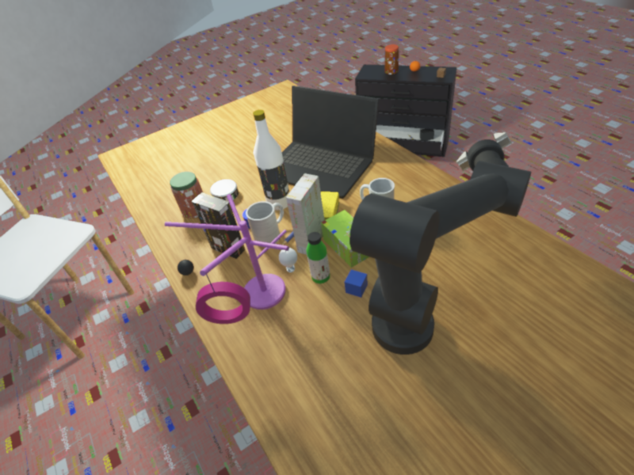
Looking through the camera, point [363, 285] is about 1.02 metres away.
From the look of it, the bottle at [269, 163] is 1.18 metres from the camera.
From the viewpoint of this photo, the can at [224, 189] is 1.34 metres away.
